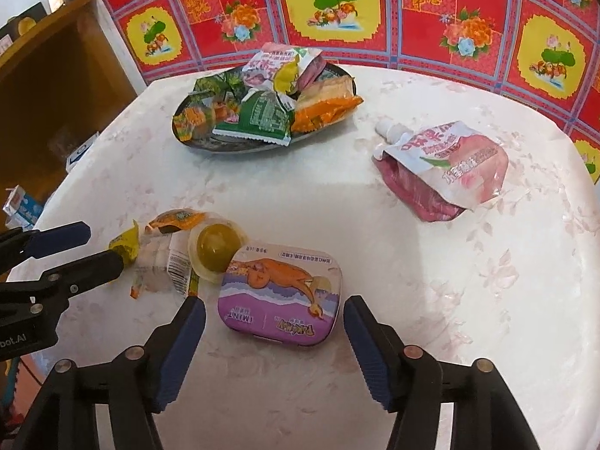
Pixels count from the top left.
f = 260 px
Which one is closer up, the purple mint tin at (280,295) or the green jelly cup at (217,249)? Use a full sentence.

Of the purple mint tin at (280,295) and the green jelly cup at (217,249), the camera is closer to the purple mint tin.

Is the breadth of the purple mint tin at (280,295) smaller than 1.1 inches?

no

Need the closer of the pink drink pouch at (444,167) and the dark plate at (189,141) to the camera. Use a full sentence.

Weighing the pink drink pouch at (444,167) against the dark plate at (189,141) for camera distance, the nearer is the pink drink pouch.

